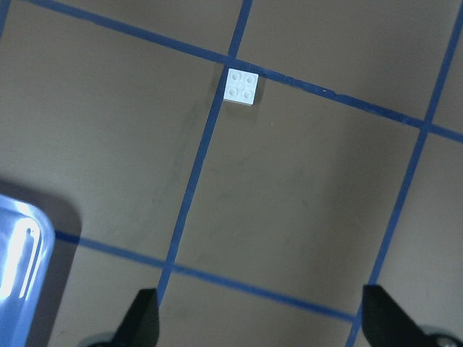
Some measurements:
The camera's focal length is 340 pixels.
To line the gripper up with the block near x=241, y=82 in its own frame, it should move 0.003 m left and 0.131 m up.
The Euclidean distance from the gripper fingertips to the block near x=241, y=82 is 0.248 m.
